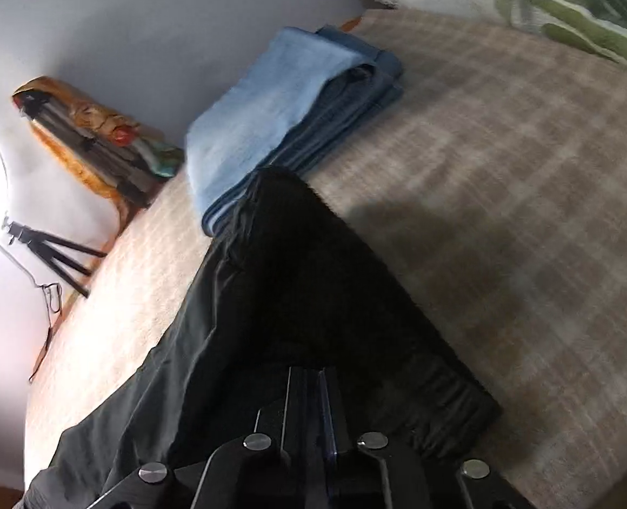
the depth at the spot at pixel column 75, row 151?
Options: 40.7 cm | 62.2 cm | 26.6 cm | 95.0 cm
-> 40.7 cm
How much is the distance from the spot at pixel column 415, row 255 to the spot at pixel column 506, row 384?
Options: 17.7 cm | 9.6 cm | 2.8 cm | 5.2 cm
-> 9.6 cm
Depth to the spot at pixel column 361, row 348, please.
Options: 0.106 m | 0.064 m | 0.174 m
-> 0.174 m
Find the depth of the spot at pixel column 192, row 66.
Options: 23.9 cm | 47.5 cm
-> 47.5 cm
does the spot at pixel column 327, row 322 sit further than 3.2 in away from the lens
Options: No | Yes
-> Yes
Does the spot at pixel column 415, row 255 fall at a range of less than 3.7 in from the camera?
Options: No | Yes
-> No
